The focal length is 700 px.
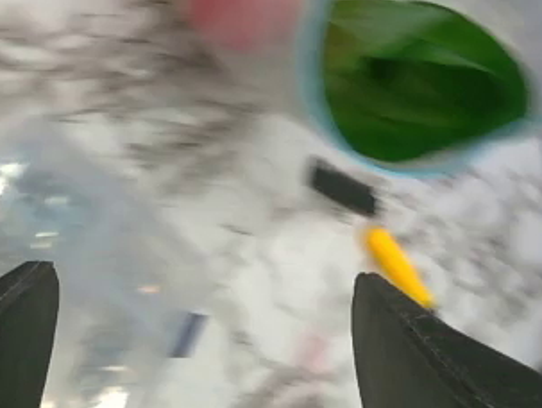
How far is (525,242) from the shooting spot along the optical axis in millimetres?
732

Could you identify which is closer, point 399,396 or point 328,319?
point 399,396

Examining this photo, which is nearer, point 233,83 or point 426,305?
point 233,83

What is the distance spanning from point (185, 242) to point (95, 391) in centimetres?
10.5

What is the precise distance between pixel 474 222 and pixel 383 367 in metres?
0.576

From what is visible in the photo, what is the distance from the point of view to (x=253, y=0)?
36.9 cm

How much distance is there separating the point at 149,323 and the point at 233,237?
87 millimetres

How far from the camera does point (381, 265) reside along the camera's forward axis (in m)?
0.558

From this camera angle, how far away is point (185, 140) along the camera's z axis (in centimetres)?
44.5

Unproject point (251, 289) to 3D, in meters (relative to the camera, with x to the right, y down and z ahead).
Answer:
(-0.014, 0.056, 0.466)

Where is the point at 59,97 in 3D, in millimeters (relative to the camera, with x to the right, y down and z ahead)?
(-119, -60, 387)

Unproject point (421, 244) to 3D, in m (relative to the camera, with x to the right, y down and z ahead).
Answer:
(0.127, 0.034, 0.605)

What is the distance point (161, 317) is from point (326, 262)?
0.153 m

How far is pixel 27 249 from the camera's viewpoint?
356 mm

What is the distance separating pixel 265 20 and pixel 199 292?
17.1cm

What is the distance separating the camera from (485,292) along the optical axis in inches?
26.14

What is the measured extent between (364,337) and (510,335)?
0.599 metres

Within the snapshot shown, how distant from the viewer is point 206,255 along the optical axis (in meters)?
0.443

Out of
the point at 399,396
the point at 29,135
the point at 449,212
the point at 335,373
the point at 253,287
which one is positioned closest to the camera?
the point at 399,396

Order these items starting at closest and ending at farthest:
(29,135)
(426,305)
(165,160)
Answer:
(29,135) < (165,160) < (426,305)

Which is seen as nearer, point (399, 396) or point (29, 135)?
point (399, 396)

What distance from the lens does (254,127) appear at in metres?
0.489

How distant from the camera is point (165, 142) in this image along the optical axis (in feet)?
1.421
